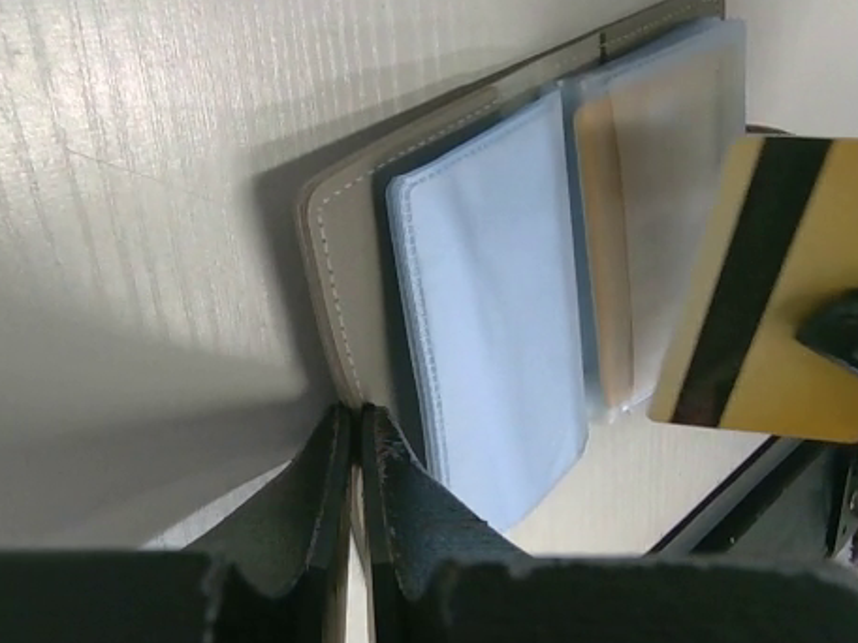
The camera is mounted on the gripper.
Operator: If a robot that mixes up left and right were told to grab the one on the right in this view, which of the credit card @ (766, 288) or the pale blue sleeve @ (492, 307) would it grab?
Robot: the pale blue sleeve
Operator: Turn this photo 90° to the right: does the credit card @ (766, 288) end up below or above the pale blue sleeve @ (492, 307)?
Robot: below
